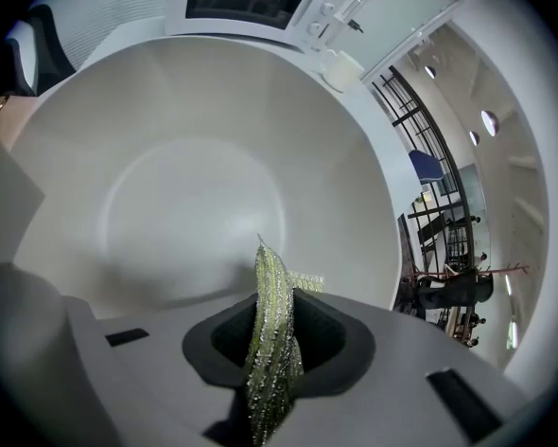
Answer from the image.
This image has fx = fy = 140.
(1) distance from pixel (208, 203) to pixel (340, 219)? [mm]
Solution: It's about 123 millimetres.
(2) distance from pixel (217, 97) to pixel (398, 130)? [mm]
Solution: It's about 3199 millimetres.
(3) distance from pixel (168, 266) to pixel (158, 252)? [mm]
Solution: It's about 15 millimetres.
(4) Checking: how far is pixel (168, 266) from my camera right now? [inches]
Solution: 4.0 inches from the camera.
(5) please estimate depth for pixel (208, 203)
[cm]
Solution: Looks like 12.4 centimetres.
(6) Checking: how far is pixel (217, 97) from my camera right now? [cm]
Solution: The depth is 10.8 centimetres.
